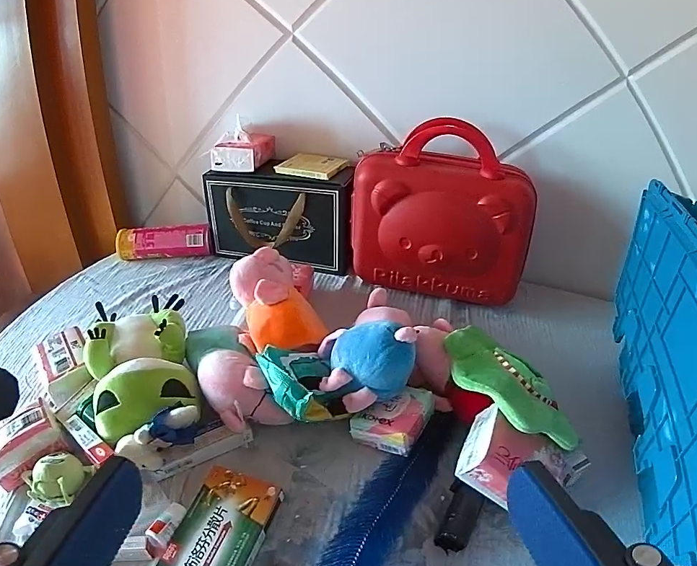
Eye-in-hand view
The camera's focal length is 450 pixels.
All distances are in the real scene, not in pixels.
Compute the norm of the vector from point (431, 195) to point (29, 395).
~0.702 m
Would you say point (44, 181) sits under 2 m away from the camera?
Yep
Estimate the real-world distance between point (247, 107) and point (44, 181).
~0.529 m
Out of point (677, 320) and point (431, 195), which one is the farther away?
Point (431, 195)
